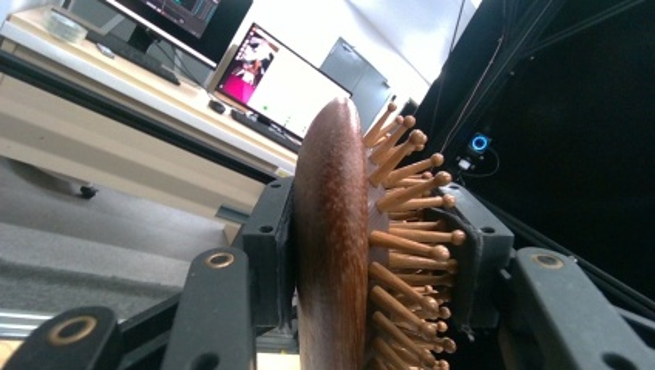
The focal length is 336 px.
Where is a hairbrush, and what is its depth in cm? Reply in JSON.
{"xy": [332, 255], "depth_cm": 7.5}
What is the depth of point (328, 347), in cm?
7.5
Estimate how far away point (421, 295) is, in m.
0.080
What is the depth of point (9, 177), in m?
1.443
